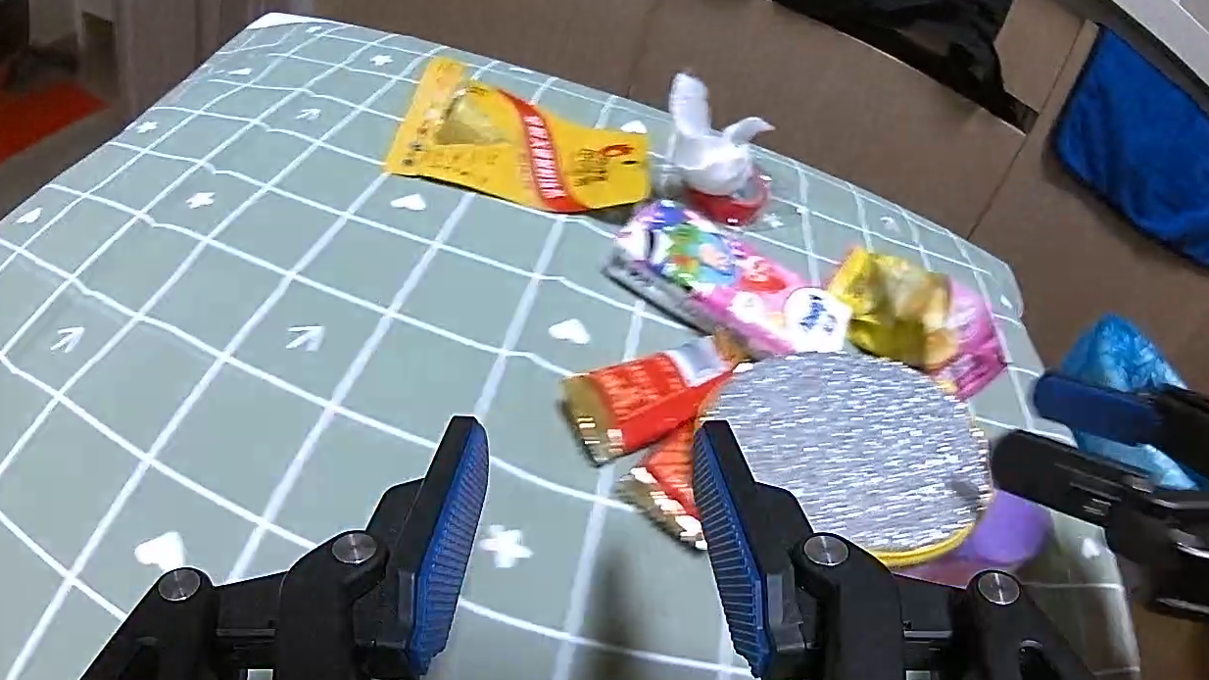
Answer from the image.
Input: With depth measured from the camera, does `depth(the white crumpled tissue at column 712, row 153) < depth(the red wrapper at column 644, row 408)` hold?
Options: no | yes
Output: no
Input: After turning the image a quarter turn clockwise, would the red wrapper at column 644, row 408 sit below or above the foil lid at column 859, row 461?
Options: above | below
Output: above
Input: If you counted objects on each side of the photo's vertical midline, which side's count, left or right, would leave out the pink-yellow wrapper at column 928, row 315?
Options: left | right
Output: left
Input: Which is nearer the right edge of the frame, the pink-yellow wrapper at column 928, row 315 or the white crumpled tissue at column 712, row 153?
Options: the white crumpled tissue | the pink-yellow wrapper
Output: the pink-yellow wrapper
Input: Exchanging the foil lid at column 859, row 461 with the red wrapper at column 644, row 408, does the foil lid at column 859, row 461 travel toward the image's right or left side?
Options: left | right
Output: left
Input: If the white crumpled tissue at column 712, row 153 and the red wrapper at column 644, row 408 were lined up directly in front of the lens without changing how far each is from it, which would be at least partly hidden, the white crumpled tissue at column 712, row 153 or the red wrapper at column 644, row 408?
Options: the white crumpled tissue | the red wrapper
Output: the white crumpled tissue
